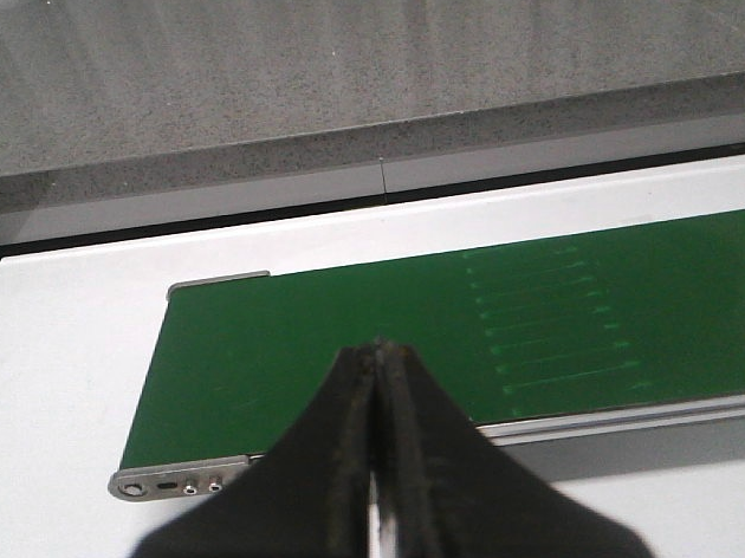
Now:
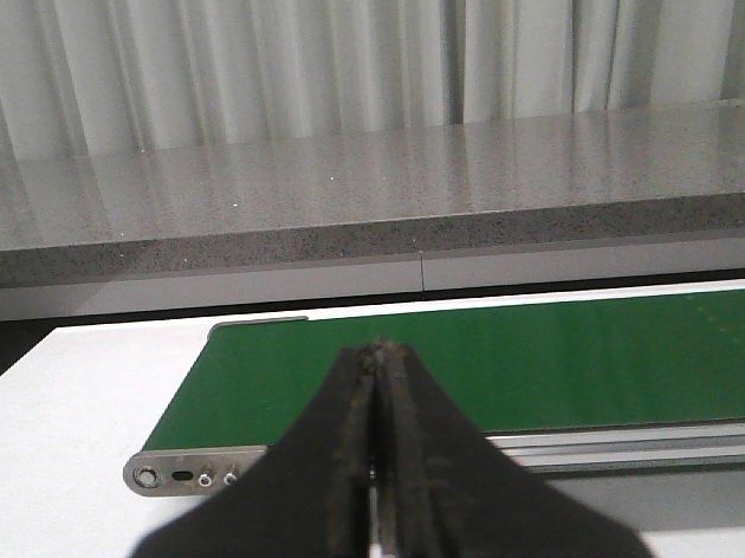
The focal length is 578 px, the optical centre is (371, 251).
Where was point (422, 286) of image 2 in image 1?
[384, 189]
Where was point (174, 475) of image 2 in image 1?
[159, 486]
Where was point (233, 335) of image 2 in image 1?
[194, 297]
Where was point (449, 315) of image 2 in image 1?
[416, 262]
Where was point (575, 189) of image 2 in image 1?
[543, 74]
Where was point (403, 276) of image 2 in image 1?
[364, 181]
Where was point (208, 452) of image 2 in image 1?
[190, 467]
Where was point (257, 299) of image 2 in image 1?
[211, 214]
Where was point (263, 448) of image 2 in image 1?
[245, 459]
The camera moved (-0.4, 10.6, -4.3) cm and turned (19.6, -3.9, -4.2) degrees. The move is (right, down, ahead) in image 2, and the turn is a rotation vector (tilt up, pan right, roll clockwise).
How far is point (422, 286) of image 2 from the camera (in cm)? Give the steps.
In image 1: (384, 189)
Lens distortion: small
Corrected for the turn = (384, 189) rotated by (-19.6, 3.9, 4.2) degrees = (422, 392)
Shift in y = 392 - 286 = 106 px
Pixels from centre = 392 - 251 = 141 px
Depth = (focal length * move down - pixels from centre * move ahead) / shift = (578 * 10.6 - 141 * (-4.3)) / 106 = (6126.8 - (-606.3)) / 106 = 6733.1 / 106 = 63.5 cm
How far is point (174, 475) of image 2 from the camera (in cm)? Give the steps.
In image 1: (159, 486)
Lens distortion: small
Corrected for the turn = (159, 486) rotated by (-19.6, 3.9, 4.2) degrees = (132, 734)
Shift in y = 734 - 475 = 259 px
Pixels from centre = 734 - 251 = 483 px
Depth = (focal length * move down - pixels from centre * move ahead) / shift = (578 * 10.6 - 483 * (-4.3)) / 259 = (6126.8 - (-2076.9)) / 259 = 8203.7 / 259 = 31.7 cm
